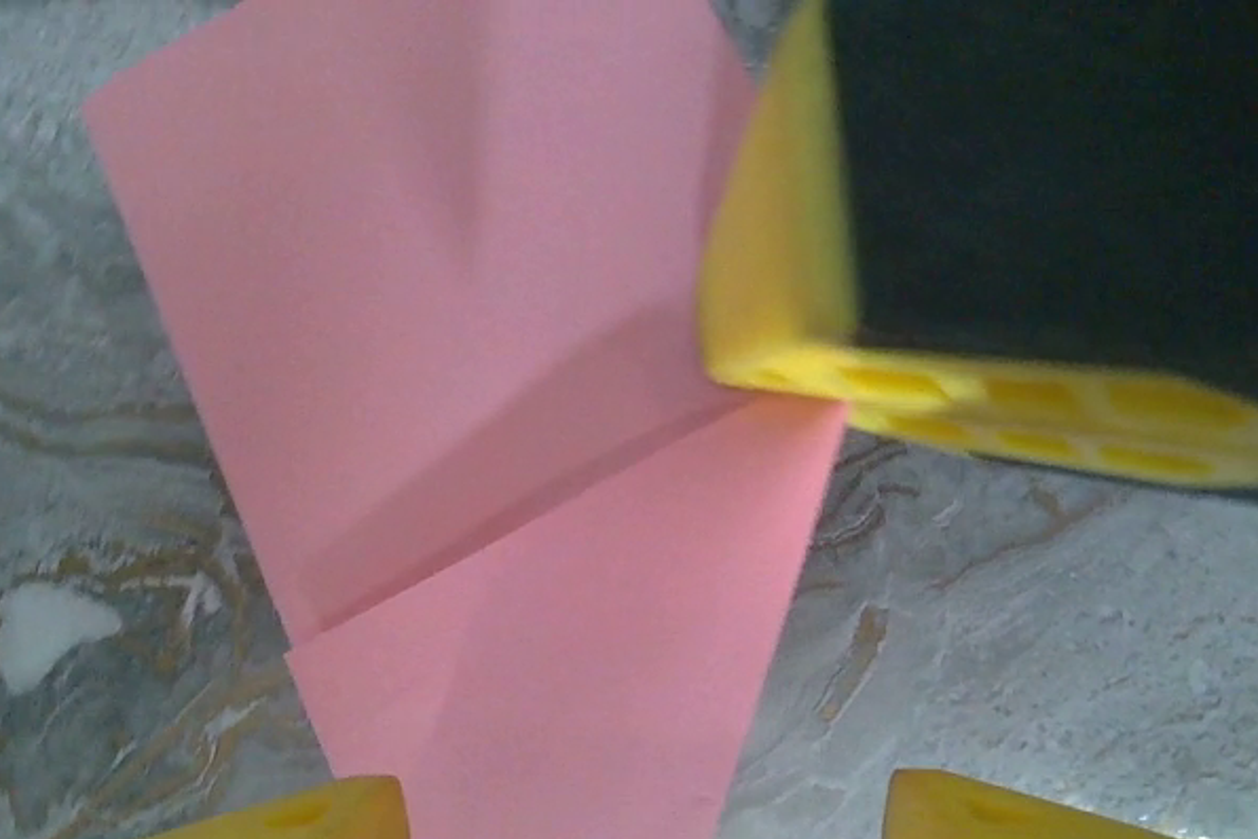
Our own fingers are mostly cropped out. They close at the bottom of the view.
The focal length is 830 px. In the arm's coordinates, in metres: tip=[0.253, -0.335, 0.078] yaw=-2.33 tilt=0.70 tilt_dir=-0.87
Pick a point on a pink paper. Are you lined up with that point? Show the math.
Pink paper: at (584, 660)
Spot straight below the gripper: (631, 807)
Error right in the picture ≈ -0.007 m
Error up in the picture ≈ 0.019 m
Picture right, in the arm's axes = (cos(yaw), sin(yaw)) = (cos(-2.33), sin(-2.33)) = (-0.688, -0.725)
Picture up, in the arm's axes = (-sin(yaw), cos(yaw)) = (0.725, -0.688)
Move = error right × picture right + error up × picture up = -0.007 × (-0.688, -0.725) + 0.019 × (0.725, -0.688) = (0.019, -0.008) m
New position = tip + move = (0.253, -0.335) + (0.019, -0.008) = (0.272, -0.343) m
Distance to move = √(0.019² + (-0.008)²) = 0.021 m
Lined up (within 0.02 m)? 0.021 ≥ 0.02, so no
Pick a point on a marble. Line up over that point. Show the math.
Marble: at (1068, 639)
Spot straight below the gripper: (631, 807)
Error right in the picture ≈ 0.091 m
Error up in the picture ≈ 0.027 m
Picture right, in the arm's axes = (cos(yaw), sin(yaw)) = (cos(-2.33), sin(-2.33)) = (-0.688, -0.725)
Picture up, in the arm's axes = (-sin(yaw), cos(yaw)) = (0.725, -0.688)
Move = error right × picture right + error up × picture up = 0.091 × (-0.688, -0.725) + 0.027 × (0.725, -0.688) = (-0.043, -0.085) m
New position = tip + move = (0.253, -0.335) + (-0.043, -0.085) = (0.210, -0.420) m
Distance to move = √((-0.043)² + (-0.085)²) = 0.095 m
Lined up before the move (within 0.02 m)? 0.095 ≥ 0.02, so no
